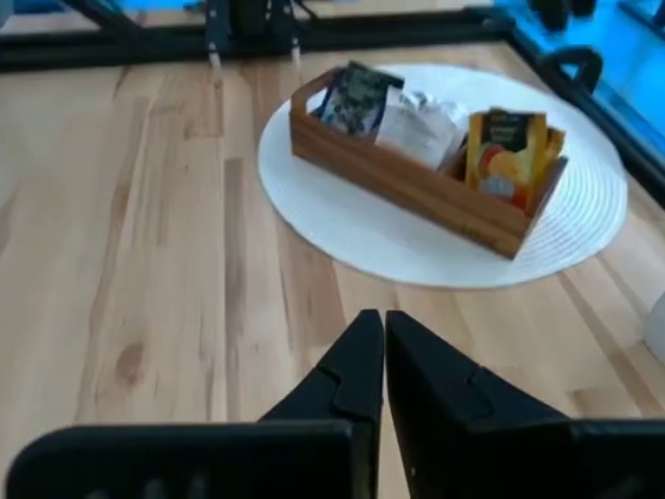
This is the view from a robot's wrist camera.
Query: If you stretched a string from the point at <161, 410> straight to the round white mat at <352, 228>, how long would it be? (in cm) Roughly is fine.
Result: About 21 cm
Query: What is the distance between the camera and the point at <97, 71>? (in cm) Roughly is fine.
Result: About 58 cm
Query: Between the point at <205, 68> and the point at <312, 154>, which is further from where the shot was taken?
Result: The point at <205, 68>
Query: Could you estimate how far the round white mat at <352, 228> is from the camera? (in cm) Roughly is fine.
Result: About 40 cm
